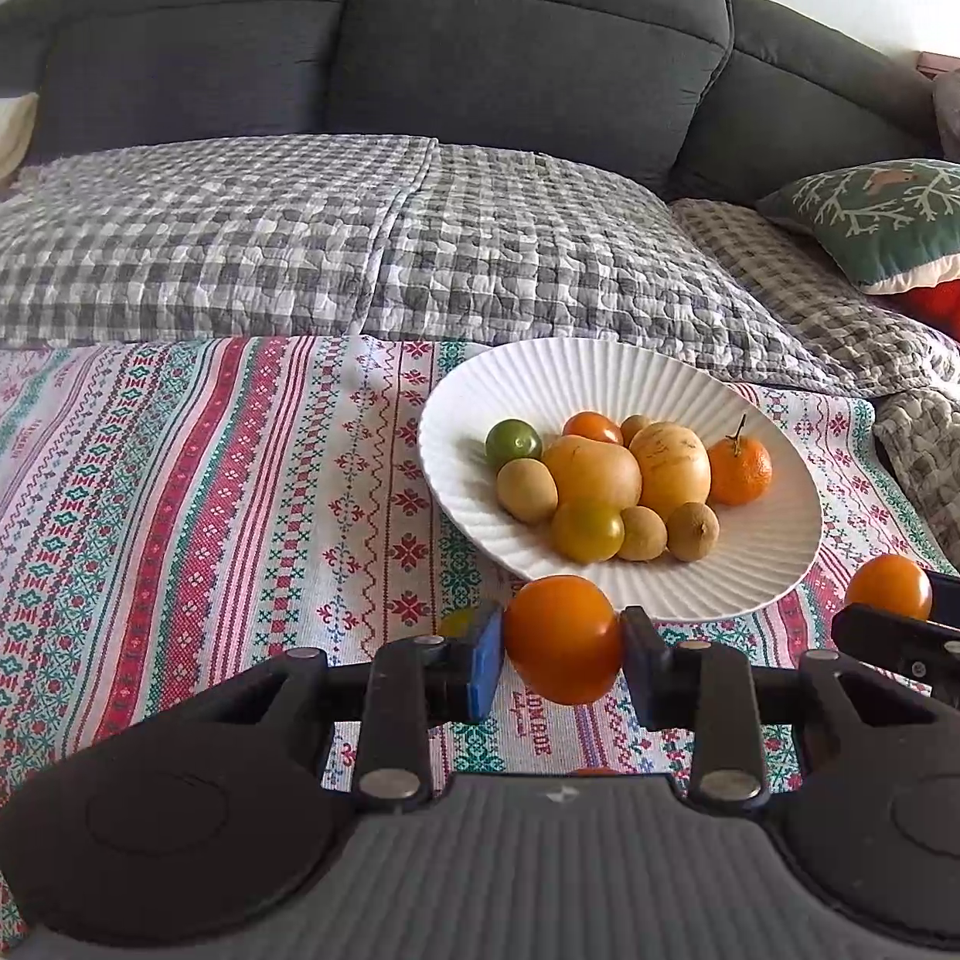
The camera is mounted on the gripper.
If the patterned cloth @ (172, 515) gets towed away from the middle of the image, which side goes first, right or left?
left

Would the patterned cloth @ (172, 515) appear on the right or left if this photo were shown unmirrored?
left

